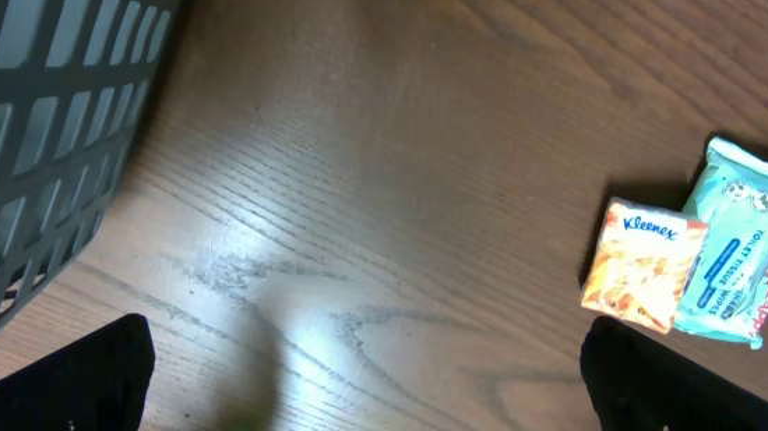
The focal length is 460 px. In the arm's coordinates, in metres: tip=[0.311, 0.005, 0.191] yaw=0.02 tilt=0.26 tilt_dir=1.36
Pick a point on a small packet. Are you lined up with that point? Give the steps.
Small packet: at (651, 237)
Where the gripper would land: (343, 170)
Offset right in the picture ~ 0.191 m
Offset up in the picture ~ -0.036 m
Picture right, in the arm's axes = (cos(yaw), sin(yaw)) = (cos(0.02), sin(0.02)) = (1.000, 0.020)
Picture up, in the arm's axes = (-sin(yaw), cos(yaw)) = (-0.020, 1.000)
Move = offset right * picture right + offset up * picture up = 0.191 * (1.000, 0.020) + (-0.036) * (-0.020, 1.000) = (0.192, -0.032) m
New position = tip + move = (0.311, 0.005) + (0.192, -0.032) = (0.503, -0.027) m
Length of the move = sqrt(0.192**2 + (-0.032)**2) = 0.195 m
Lined up (within 0.02 m)? 0.195 >= 0.02, so no
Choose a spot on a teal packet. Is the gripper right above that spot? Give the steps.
Teal packet: at (747, 200)
Where the gripper would land: (343, 170)
Offset right in the picture ~ 0.254 m
Offset up in the picture ~ -0.012 m
Picture right, in the arm's axes = (cos(yaw), sin(yaw)) = (cos(0.02), sin(0.02)) = (1.000, 0.020)
Picture up, in the arm's axes = (-sin(yaw), cos(yaw)) = (-0.020, 1.000)
Move = offset right * picture right + offset up * picture up = 0.254 * (1.000, 0.020) + (-0.012) * (-0.020, 1.000) = (0.254, -0.007) m
New position = tip + move = (0.311, 0.005) + (0.254, -0.007) = (0.565, -0.002) m
Length of the move = sqrt(0.254**2 + (-0.007)**2) = 0.254 m
Lined up (within 0.02 m)? 0.254 >= 0.02, so no
